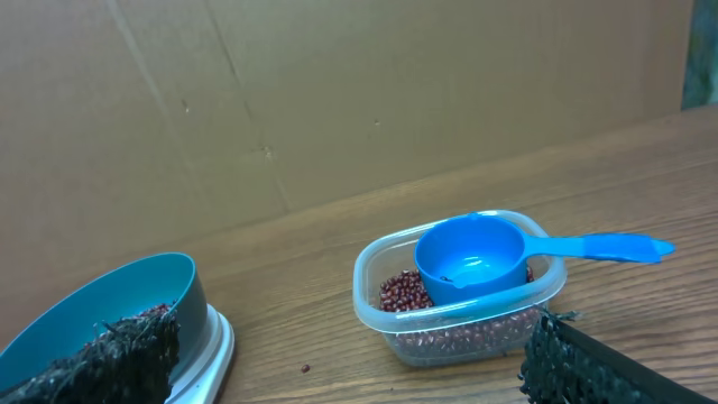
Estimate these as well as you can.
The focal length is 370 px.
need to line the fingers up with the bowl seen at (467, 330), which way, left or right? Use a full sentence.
The bowl seen at (467, 330) is positioned to the gripper's right.

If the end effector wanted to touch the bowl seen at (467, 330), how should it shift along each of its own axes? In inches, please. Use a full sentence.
In the end effector's own frame, reaching the bowl seen at (467, 330) takes a move of 3.1 inches right, 4.7 inches down and 4.9 inches forward.

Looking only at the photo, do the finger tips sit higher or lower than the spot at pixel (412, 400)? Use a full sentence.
In the photo, the finger tips appear higher than the spot at pixel (412, 400).

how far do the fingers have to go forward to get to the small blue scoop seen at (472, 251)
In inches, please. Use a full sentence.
The approach depth from the fingertips to the small blue scoop seen at (472, 251) is about 8.3 inches.

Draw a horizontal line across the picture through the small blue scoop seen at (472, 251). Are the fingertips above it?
No.

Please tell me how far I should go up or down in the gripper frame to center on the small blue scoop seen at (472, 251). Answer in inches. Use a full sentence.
The up/down offset of the small blue scoop seen at (472, 251) from the tool axis, in the tool frame, is 4.3 inches down.

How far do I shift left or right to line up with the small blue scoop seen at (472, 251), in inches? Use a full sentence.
The off-center distance of the small blue scoop seen at (472, 251) from the gripper centerline is 4.1 inches right.

